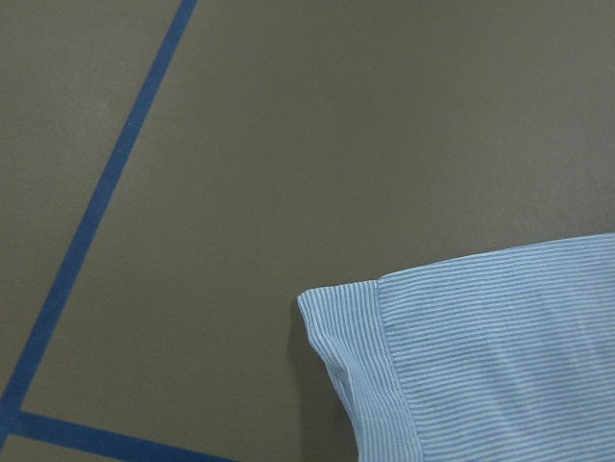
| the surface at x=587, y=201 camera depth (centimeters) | 27 |
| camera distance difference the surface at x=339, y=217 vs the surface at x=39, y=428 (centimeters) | 5 |
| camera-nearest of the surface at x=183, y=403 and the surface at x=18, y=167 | surface at x=183, y=403 |
